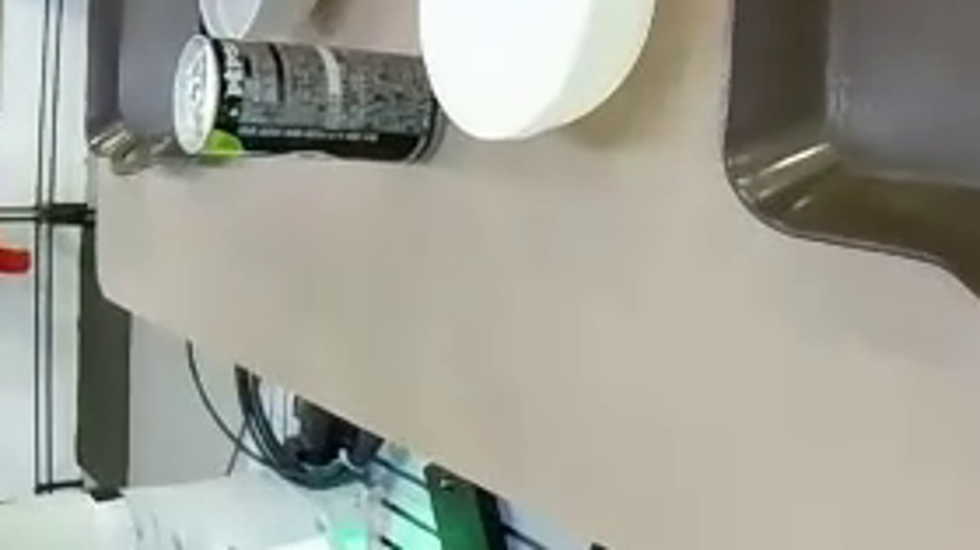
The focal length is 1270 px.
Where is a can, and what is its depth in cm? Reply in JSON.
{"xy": [246, 99], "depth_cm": 51.9}
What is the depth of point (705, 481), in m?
0.44
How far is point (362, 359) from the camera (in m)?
0.66
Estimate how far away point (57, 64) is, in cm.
390.6
